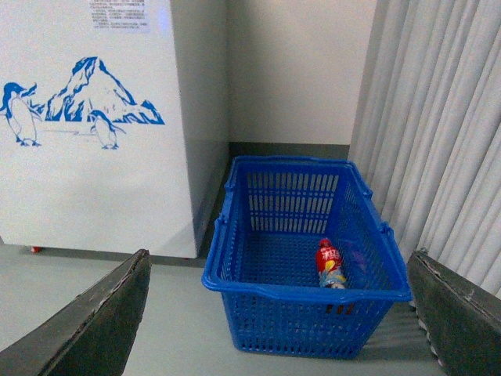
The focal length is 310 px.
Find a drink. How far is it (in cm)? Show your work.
Pixel: (329, 264)
Opposite edges: (317, 266), (341, 262)
Size in the image = √((341 - 317)² + (266 - 262)²) = 24 px
Physical size ≈ 5.8 cm
Depth = focal length · physical size / size in the image = 310 · 5.8 / 24 = 74.9 cm
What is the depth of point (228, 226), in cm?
62.2
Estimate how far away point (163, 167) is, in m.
0.620
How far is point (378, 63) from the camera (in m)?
0.814
